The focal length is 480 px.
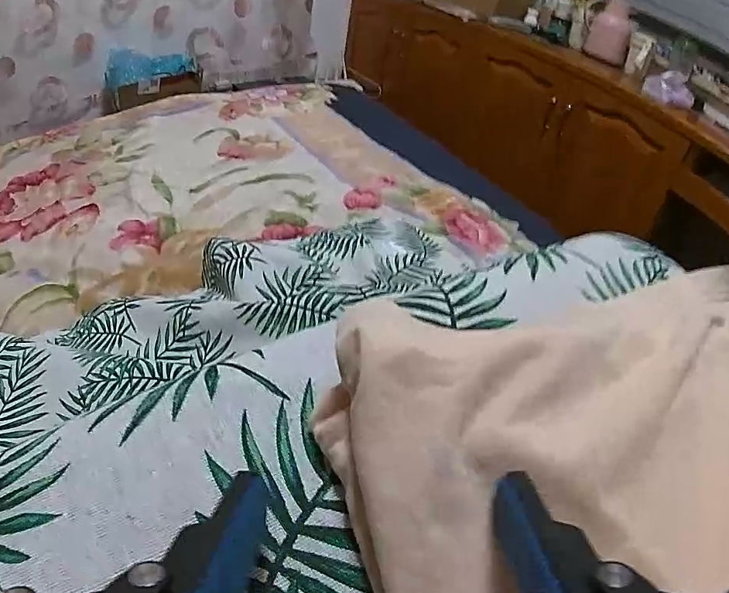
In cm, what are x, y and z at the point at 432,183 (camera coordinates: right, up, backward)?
(12.7, 21.7, -88.9)

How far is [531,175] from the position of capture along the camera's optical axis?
4.482 ft

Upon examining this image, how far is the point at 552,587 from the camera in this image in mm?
70

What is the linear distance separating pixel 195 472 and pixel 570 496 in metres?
0.112

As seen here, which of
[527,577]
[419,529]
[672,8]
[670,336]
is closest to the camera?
[527,577]

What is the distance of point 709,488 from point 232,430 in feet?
0.526

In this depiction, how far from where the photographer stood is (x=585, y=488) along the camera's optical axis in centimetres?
11.3

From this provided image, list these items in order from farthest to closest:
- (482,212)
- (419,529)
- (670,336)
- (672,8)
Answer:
(672,8), (482,212), (670,336), (419,529)

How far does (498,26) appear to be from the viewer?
1.344m

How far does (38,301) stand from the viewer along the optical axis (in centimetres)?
53.2

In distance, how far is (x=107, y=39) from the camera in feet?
4.418

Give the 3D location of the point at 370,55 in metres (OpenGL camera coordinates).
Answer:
(0.017, 1.009, -1.818)

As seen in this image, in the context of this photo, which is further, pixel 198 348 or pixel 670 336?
pixel 198 348

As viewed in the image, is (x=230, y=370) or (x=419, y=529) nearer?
(x=419, y=529)

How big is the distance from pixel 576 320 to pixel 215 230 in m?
0.608

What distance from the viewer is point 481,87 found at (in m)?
1.419

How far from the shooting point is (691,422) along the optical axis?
13.4 cm

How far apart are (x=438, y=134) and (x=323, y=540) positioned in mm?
1678

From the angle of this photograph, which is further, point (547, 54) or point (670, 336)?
point (547, 54)

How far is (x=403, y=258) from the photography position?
0.633 metres

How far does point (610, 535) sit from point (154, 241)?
2.216 feet

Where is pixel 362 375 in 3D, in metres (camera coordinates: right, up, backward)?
(-0.001, -0.023, -0.141)

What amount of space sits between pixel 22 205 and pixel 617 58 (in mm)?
1620
